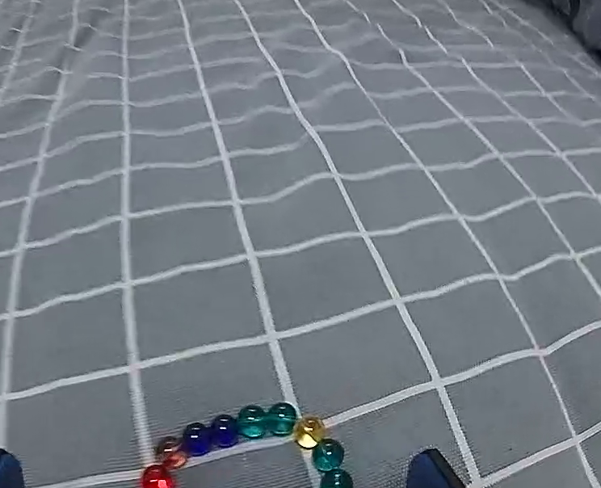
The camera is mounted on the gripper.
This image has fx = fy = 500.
Question: I want the one farther from the camera, the surface at (118, 140) or the surface at (254, 460).
Answer: The surface at (118, 140)

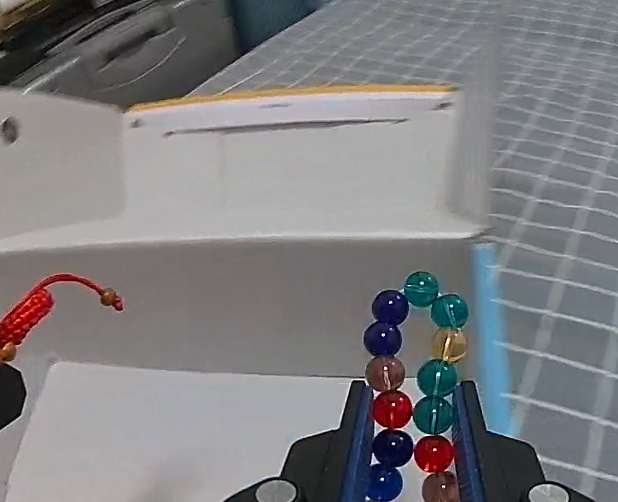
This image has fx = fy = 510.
Question: I want the one farther from the camera, the surface at (290, 101) or the surface at (506, 489).
Answer: The surface at (290, 101)

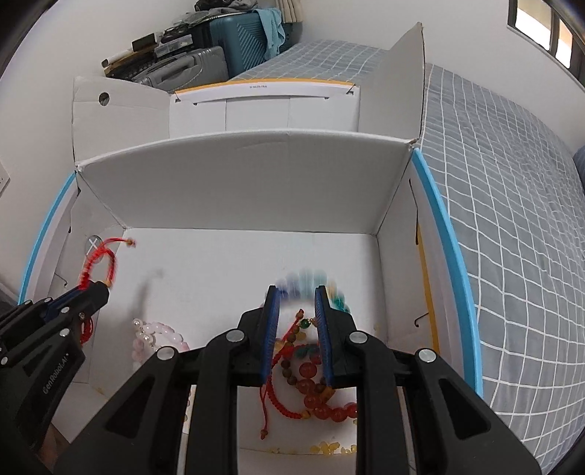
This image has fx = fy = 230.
Question: I want the one farther from the camera, the surface at (388, 64) or the surface at (344, 366).
Answer: The surface at (388, 64)

